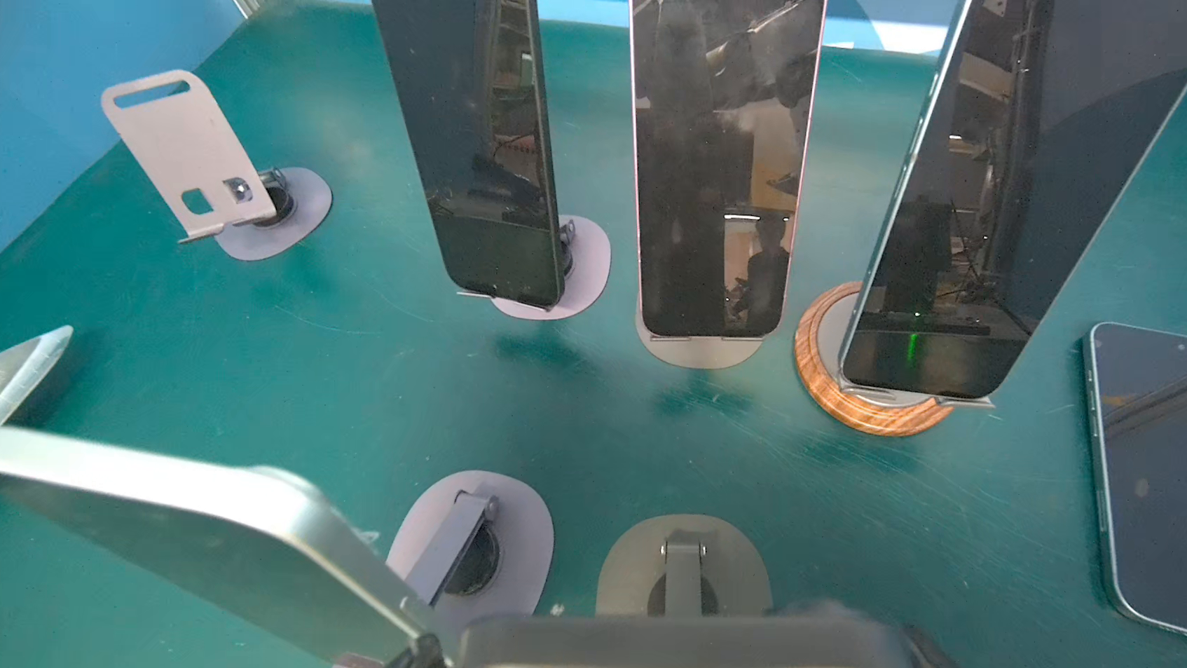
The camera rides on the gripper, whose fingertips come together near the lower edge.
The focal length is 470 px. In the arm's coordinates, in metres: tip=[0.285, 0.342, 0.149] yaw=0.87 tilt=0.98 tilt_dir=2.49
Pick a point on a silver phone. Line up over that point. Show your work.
Silver phone: pixel (197, 538)
Going straight down, the gripper lands at: (651, 655)
Error right in the image ≈ -0.084 m
Error up in the image ≈ 0.018 m
Image right, in the arm's axes = (cos(yaw), sin(yaw)) = (cos(0.87), sin(0.87)) = (0.645, 0.764)
Image up, in the arm's axes = (-sin(yaw), cos(yaw)) = (-0.764, 0.645)
Move = error right · image right + error up · image up = -0.084 · (0.645, 0.764) + 0.018 · (-0.764, 0.645) = (-0.068, -0.053) m
Target = tip + move = (0.285, 0.342) + (-0.068, -0.053) = (0.217, 0.289) m
Length of the move = √((-0.068)² + (-0.053)²) = 0.086 m
Lined up before moving (within 0.02 m)? 0.086 ≥ 0.02, so no
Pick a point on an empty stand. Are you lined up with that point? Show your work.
Empty stand: pixel (684, 578)
Going straight down, the gripper lands at: (651, 655)
Error right in the image ≈ 0.005 m
Error up in the image ≈ 0.031 m
Image right, in the arm's axes = (cos(yaw), sin(yaw)) = (cos(0.87), sin(0.87)) = (0.645, 0.764)
Image up, in the arm's axes = (-sin(yaw), cos(yaw)) = (-0.764, 0.645)
Move = error right · image right + error up · image up = 0.005 · (0.645, 0.764) + 0.031 · (-0.764, 0.645) = (-0.020, 0.024) m
Target = tip + move = (0.285, 0.342) + (-0.020, 0.024) = (0.265, 0.366) m
Length of the move = √((-0.020)² + 0.024²) = 0.031 m
Lined up (within 0.02 m)? 0.031 ≥ 0.02, so no
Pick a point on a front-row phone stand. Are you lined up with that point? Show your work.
Front-row phone stand: pixel (474, 538)
Going straight down, the gripper lands at: (651, 655)
Error right in the image ≈ -0.097 m
Error up in the image ≈ 0.052 m
Image right, in the arm's axes = (cos(yaw), sin(yaw)) = (cos(0.87), sin(0.87)) = (0.645, 0.764)
Image up, in the arm's axes = (-sin(yaw), cos(yaw)) = (-0.764, 0.645)
Move = error right · image right + error up · image up = -0.097 · (0.645, 0.764) + 0.052 · (-0.764, 0.645) = (-0.102, -0.041) m
Target = tip + move = (0.285, 0.342) + (-0.102, -0.041) = (0.183, 0.301) m
Length of the move = √((-0.102)² + (-0.041)²) = 0.110 m
Lined up (within 0.02 m)? 0.110 ≥ 0.02, so no
